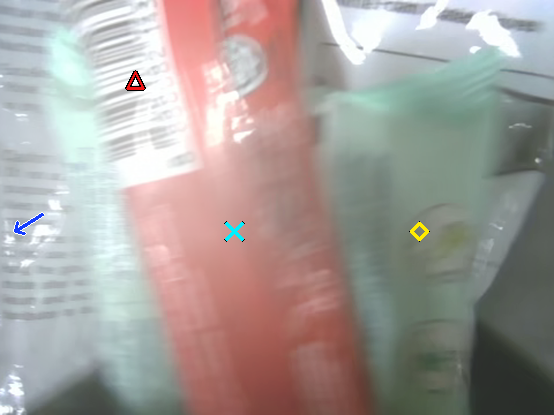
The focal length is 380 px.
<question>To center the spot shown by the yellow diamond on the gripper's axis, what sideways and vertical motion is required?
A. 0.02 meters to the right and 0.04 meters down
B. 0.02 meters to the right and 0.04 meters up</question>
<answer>B</answer>
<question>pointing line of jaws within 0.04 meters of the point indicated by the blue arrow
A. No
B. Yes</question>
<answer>A</answer>
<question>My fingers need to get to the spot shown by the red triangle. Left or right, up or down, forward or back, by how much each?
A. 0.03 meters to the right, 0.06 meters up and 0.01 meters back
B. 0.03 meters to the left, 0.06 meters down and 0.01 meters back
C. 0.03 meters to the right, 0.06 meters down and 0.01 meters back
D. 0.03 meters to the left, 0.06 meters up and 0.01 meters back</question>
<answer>D</answer>
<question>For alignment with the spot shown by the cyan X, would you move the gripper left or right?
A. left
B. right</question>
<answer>A</answer>
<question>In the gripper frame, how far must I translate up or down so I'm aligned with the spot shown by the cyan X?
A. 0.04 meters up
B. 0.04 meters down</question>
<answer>A</answer>
